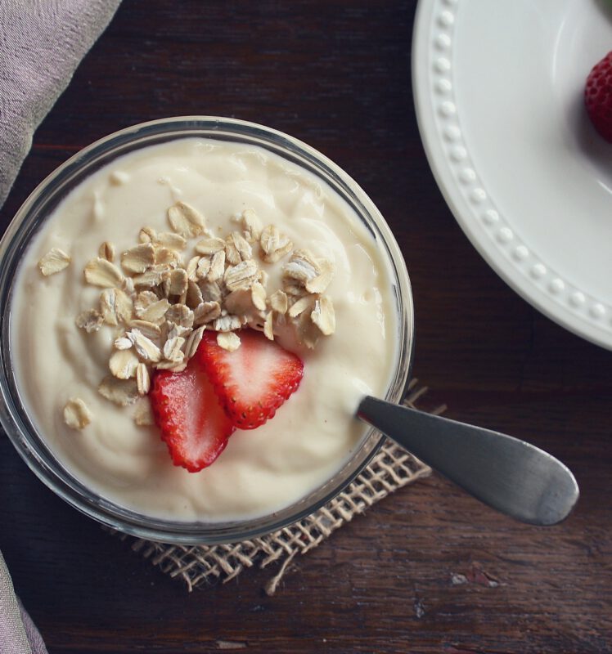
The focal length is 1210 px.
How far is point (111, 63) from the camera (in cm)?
38.7
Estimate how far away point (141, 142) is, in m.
0.35
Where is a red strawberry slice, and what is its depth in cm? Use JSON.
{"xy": [190, 417], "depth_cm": 32.7}
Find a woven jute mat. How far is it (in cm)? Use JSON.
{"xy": [299, 532], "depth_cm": 38.6}
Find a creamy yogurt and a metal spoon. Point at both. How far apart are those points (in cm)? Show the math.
Creamy yogurt: at (86, 357), depth ≈ 33.0 cm
Metal spoon: at (481, 461), depth ≈ 31.2 cm
Difference across the image ≈ 10.8 cm
Depth difference = 33.0 - 31.2 = 1.8 cm
Distance = sqrt(difference across the image^2 + depth difference^2) = sqrt(10.8^2 + 1.8^2) = 10.9 cm
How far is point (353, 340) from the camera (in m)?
0.33
